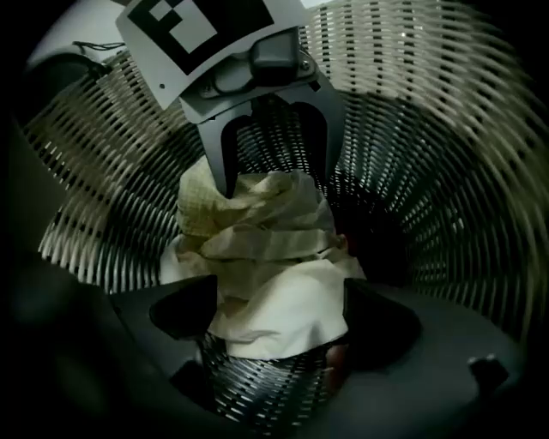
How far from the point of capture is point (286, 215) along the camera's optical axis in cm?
18.0

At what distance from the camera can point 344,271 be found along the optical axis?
0.15 m

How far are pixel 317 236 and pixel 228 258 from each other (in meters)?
0.12

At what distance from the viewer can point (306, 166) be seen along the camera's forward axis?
269 millimetres

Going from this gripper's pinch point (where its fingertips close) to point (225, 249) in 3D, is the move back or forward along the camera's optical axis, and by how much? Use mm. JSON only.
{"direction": "forward", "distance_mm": 25}

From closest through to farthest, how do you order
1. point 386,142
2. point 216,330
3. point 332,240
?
point 216,330
point 386,142
point 332,240

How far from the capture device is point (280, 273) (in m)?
0.14

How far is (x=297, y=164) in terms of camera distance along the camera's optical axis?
26.7cm

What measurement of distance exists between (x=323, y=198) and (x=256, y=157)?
0.15 metres

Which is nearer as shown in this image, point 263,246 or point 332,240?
point 263,246

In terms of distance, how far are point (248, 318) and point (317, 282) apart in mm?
88

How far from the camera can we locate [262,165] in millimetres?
253

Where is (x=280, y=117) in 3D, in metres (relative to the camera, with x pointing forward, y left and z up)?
(0.192, -0.002, 0.174)

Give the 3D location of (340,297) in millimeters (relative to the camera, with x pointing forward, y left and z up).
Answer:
(138, -77, -99)

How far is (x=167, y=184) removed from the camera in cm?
13.9

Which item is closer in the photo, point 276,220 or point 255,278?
point 255,278

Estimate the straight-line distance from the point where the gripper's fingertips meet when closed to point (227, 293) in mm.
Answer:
55

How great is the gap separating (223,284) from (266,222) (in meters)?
0.09

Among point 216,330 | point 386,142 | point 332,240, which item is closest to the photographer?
point 216,330

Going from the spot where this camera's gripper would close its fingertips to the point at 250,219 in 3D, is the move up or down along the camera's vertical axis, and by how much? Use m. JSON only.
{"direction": "up", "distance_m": 0.052}

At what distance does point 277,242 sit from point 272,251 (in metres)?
0.01

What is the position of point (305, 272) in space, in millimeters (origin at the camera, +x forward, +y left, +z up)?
(149, -33, -66)

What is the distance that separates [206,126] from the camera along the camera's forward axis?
0.313 ft

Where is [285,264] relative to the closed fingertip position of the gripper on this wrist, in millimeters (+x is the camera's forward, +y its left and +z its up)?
(49, -15, -5)

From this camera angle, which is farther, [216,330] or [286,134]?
[286,134]

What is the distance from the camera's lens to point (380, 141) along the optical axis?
0.422 feet

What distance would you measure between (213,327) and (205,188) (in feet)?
0.48
